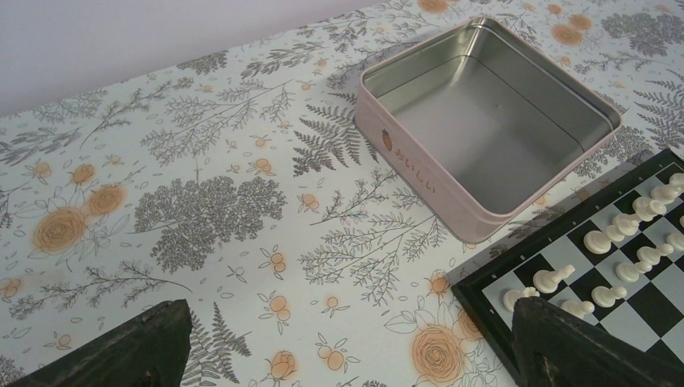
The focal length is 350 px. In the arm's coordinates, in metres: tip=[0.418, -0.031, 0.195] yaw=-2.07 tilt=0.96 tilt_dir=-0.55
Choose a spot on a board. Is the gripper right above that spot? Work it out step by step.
Board: at (642, 320)
Going straight down, the gripper lands at: (334, 365)
Offset right in the image ≈ 0.236 m
Offset up in the image ≈ 0.029 m
Image right, in the arm's axes = (cos(yaw), sin(yaw)) = (cos(-2.07), sin(-2.07)) = (-0.479, -0.878)
Image up, in the arm's axes = (-sin(yaw), cos(yaw)) = (0.878, -0.479)
Move = offset right × image right + offset up × image up = 0.236 × (-0.479, -0.878) + 0.029 × (0.878, -0.479) = (-0.088, -0.221) m
New position = tip + move = (0.418, -0.031) + (-0.088, -0.221) = (0.330, -0.252) m
Length of the move = √((-0.088)² + (-0.221)²) = 0.238 m
Lined up (within 0.02 m)? 0.238 ≥ 0.02, so no
